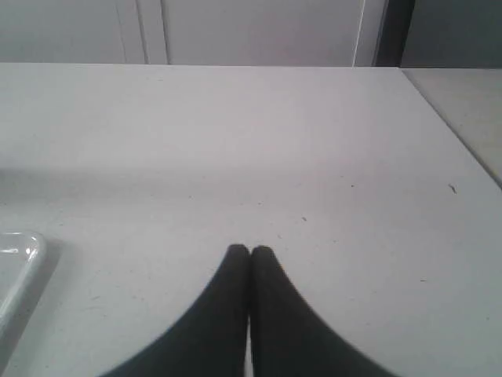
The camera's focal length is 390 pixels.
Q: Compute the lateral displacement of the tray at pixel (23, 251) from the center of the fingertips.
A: 18.8 cm left
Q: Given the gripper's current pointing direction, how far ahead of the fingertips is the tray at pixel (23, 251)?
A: approx. 18.5 cm
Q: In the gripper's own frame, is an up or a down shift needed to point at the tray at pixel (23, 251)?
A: down
